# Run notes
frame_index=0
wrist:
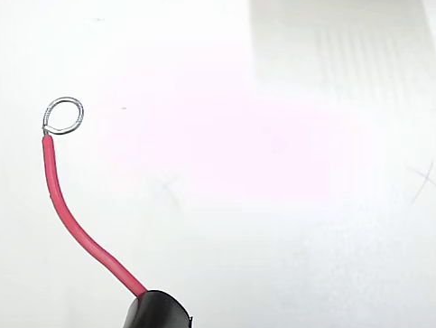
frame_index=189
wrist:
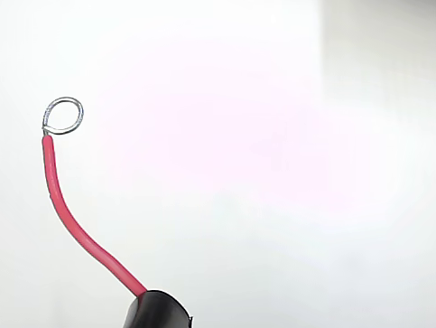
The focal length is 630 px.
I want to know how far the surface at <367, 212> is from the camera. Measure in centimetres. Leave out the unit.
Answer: 25.8
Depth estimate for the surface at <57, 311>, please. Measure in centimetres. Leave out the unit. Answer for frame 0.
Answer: 23.8
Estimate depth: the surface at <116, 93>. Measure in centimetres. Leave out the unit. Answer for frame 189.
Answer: 28.5
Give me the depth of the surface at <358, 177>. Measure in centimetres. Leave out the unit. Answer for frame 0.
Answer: 25.9
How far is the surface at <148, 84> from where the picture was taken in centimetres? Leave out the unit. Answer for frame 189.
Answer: 28.7
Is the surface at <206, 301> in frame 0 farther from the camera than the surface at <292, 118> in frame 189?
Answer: No
